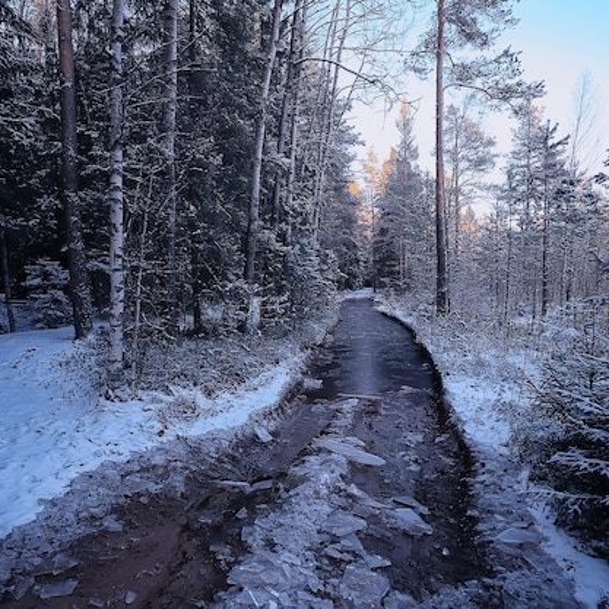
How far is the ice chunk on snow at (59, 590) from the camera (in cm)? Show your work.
Edges: (40, 591), (78, 584)
Actual span ~ 31.2 cm
Span in the image = sqrt((78 - 40)**2 + (591 - 584)**2) = 39 px
Focal length ~ 390 px
Depth = focal length * actual span / span in the image = 390 * 31.2 / 39 = 312.0 cm
